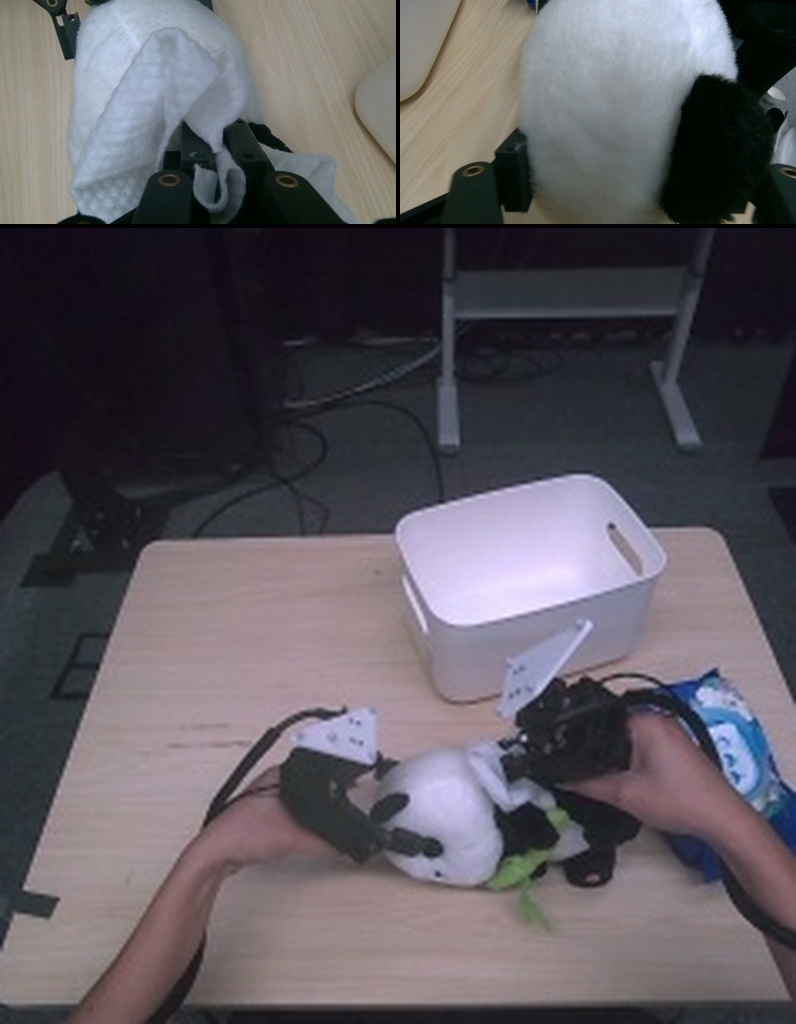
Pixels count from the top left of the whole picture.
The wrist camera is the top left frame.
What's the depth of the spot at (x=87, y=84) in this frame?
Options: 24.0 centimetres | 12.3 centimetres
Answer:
12.3 centimetres
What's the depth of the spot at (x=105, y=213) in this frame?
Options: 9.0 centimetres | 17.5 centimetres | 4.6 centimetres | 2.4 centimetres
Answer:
9.0 centimetres
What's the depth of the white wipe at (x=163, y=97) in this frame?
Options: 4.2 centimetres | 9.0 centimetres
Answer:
9.0 centimetres
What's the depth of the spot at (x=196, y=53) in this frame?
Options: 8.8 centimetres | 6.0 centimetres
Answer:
8.8 centimetres
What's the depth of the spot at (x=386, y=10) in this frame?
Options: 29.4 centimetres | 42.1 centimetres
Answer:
29.4 centimetres
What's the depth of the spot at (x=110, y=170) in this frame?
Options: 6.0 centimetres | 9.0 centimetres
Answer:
9.0 centimetres
